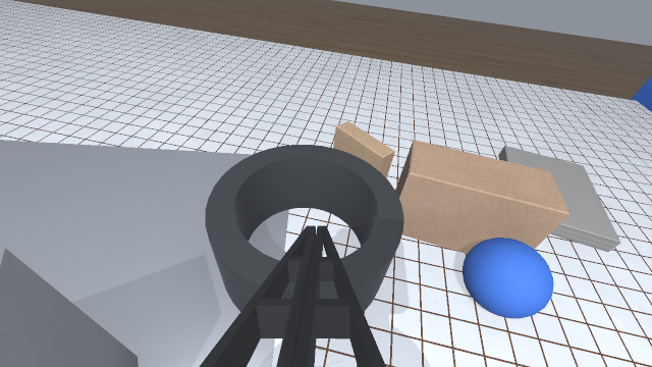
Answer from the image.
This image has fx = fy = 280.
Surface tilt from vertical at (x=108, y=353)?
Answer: Around 0°
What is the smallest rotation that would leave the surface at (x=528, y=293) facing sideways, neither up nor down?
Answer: Around 39°
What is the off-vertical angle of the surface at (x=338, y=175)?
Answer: Around 0°
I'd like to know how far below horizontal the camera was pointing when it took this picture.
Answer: Around 43°
